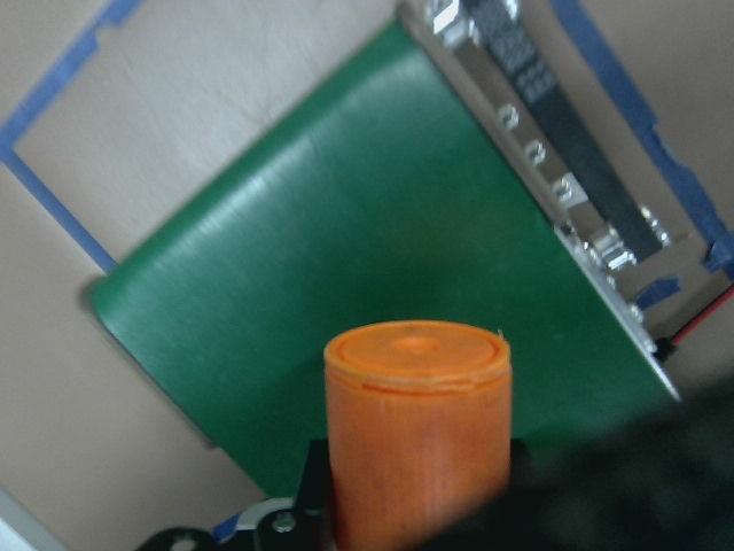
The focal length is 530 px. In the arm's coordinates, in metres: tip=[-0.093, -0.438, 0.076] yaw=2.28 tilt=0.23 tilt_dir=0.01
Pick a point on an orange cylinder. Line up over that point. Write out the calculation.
Orange cylinder: pixel (419, 398)
Where the gripper would land: (415, 433)
Gap right in the picture ≈ 0.005 m
Gap up in the picture ≈ 0.042 m
Picture right, in the arm's axes = (cos(yaw), sin(yaw)) = (cos(2.28), sin(2.28)) = (-0.651, 0.759)
Picture up, in the arm's axes = (-sin(yaw), cos(yaw)) = (-0.759, -0.651)
Move = gap right * picture right + gap up * picture up = 0.005 * (-0.651, 0.759) + 0.042 * (-0.759, -0.651) = (-0.035, -0.024) m
Goal = tip + move = (-0.093, -0.438) + (-0.035, -0.024) = (-0.128, -0.462) m
Length of the move = sqrt((-0.035)^2 + (-0.024)^2) = 0.042 m
Lined up already (within 0.02 m)? 0.042 >= 0.02, so no
